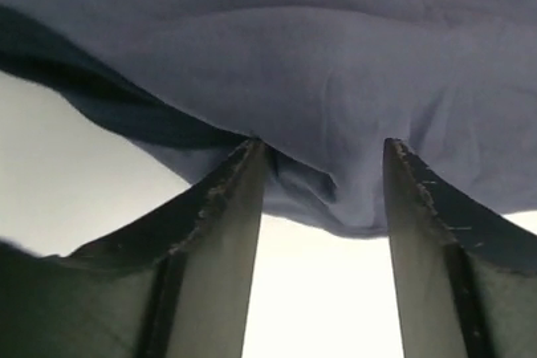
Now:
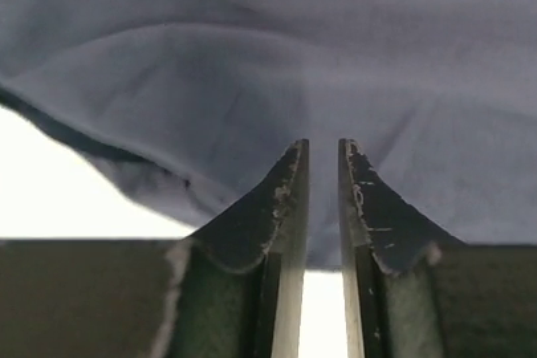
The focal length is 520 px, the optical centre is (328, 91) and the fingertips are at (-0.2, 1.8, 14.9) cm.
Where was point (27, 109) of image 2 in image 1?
[109, 92]
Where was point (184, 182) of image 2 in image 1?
[273, 167]
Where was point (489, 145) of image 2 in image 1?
[502, 112]
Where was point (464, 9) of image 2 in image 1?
out of view
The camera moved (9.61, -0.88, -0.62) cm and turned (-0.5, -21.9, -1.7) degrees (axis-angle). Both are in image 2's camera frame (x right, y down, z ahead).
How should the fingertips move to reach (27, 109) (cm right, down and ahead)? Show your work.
In image 1: (109, 92)
Lens distortion: small
Corrected for the turn = (109, 92) rotated by (0.5, 21.9, 1.7) degrees = (320, 84)
Parallax in x = 320 − 27 = 293 px
Pixels from centre = 320 − 328 = -8 px
Depth = (focal length × move right − pixels from centre × move ahead) ÷ parallax = (520 × 9.61 − (-8) × (-0.62)) ÷ 293 = (4997.2 − 4.96) ÷ 293 = 4992.24 ÷ 293 = 17.0 cm
Right of the camera = (x − centre x) × depth ÷ focal length = (27 − 328) × 17.0 ÷ 520 = -9.8 cm
Down from the camera = (y − centre y) × depth ÷ focal length = (109 − 91) × 17.0 ÷ 520 = 0.6 cm
From the fingertips = (right, down, depth) − fingertips = (-9.8, 0.6, 17.0) − (-0.2, 1.8, 14.9) = (-9.6, -1.2, 2.1) cm
Would the fingertips close on that exact spot? no
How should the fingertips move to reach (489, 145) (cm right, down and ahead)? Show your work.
In image 1: (502, 112)
Lens distortion: small
Corrected for the turn = (502, 112) rotated by (0.5, 21.9, 1.7) degrees = (769, 122)
Parallax in x = 769 − 489 = 280 px
Pixels from centre = 769 − 328 = 441 px
Depth = (focal length × move right − pixels from centre × move ahead) ÷ parallax = (520 × 9.61 − 441 × (-0.62)) ÷ 280 = (4997.2 − (-273.42)) ÷ 280 = 5270.62 ÷ 280 = 18.8 cm
Right of the camera = (x − centre x) × depth ÷ focal length = (489 − 328) × 18.8 ÷ 520 = 5.8 cm
Down from the camera = (y − centre y) × depth ÷ focal length = (145 − 91) × 18.8 ÷ 520 = 2.0 cm
From the fingertips = (right, down, depth) − fingertips = (5.8, 2.0, 18.8) − (-0.2, 1.8, 14.9) = (6.0, 0.2, 3.9) cm
Would the fingertips close on that exact spot? no
